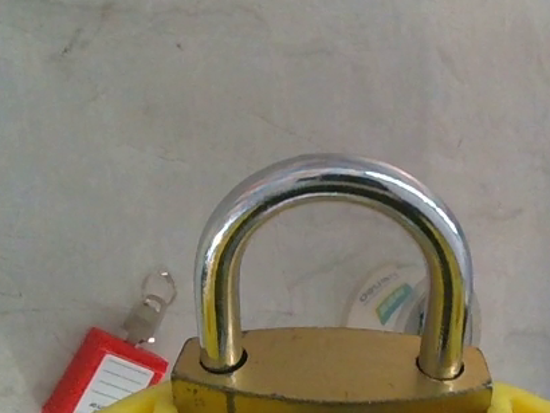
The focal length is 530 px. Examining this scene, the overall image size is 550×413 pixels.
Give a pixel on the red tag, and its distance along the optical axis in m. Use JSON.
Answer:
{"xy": [101, 376], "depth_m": 0.249}

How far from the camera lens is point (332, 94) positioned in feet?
1.16

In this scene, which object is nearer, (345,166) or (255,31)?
(345,166)

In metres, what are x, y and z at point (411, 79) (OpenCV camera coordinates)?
(0.106, -0.098, 0.402)

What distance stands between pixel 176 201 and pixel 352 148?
13.6 centimetres

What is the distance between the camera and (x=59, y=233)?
258 mm

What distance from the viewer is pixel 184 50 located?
0.956 ft

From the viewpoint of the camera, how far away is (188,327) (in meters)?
0.30

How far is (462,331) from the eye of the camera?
0.259ft

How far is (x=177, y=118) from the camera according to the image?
0.952ft

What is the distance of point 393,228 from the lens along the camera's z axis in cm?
39.3

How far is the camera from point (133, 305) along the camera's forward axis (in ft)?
0.91

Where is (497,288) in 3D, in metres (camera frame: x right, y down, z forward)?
(0.212, 0.079, 0.482)

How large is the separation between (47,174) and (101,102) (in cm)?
4.3

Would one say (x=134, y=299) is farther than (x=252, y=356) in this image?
Yes

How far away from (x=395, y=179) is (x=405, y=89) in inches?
13.56

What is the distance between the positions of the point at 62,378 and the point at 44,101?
0.13 m
